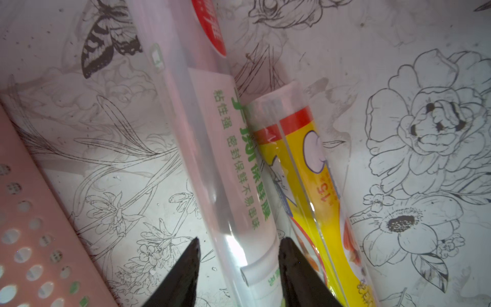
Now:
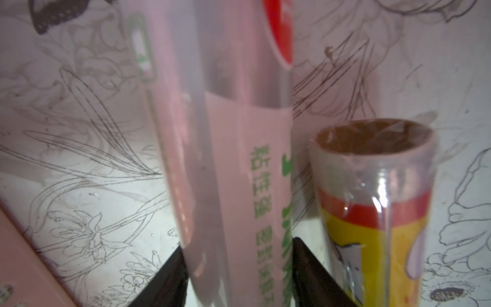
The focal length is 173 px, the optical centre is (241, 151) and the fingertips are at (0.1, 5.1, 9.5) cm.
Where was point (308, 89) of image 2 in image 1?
[242, 79]
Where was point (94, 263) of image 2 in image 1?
[117, 238]
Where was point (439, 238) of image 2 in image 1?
[371, 170]
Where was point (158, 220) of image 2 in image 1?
[161, 190]
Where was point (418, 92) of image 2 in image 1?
[310, 68]
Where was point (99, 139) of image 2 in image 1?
[119, 136]
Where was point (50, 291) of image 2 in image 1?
[86, 263]
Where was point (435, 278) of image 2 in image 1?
[384, 208]
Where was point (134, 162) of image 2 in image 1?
[141, 148]
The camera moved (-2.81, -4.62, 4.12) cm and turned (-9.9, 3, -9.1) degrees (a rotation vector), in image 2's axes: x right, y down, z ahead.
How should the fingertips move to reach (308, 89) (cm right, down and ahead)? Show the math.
In image 1: (242, 79)
Lens distortion: small
With the camera's turn undone = (242, 79) rotated by (9.9, -3, 9.1) degrees = (248, 41)
Parallax in x = 248 - 308 = -60 px
Pixels from centre = 248 - 241 = 7 px
Depth = (focal length · move right - pixels from centre · move ahead) / parallax = (173 · (-2.81) - 7 · 4.12) / (-60) = (-486.13 - 28.84) / (-60) = -514.97 / (-60) = 8.6 cm
Right of the camera ≈ 3.3 cm
Down from the camera ≈ -2.8 cm
Offset = (right, down, depth) - fingertips = (3.3, -2.8, 8.6) - (0.1, 5.1, 9.5) = (3.2, -7.9, -0.9) cm
Is that point where the fingertips would close? no
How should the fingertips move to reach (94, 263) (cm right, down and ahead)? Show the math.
In image 1: (117, 238)
Lens distortion: small
With the camera's turn undone = (117, 238) rotated by (9.9, -3, 9.1) degrees = (101, 186)
Parallax in y = 186 - 263 = -77 px
Pixels from centre = 186 - 151 = 35 px
Depth = (focal length · move down - pixels from centre · move ahead) / parallax = (173 · (-4.62) - 35 · 4.12) / (-77) = (-799.26 - 144.2) / (-77) = -943.46 / (-77) = 12.3 cm
Right of the camera ≈ -10.5 cm
Down from the camera ≈ 7.6 cm
Offset = (right, down, depth) - fingertips = (-10.5, 7.6, 12.3) - (0.1, 5.1, 9.5) = (-10.6, 2.5, 2.8) cm
Is that point where the fingertips would close? no
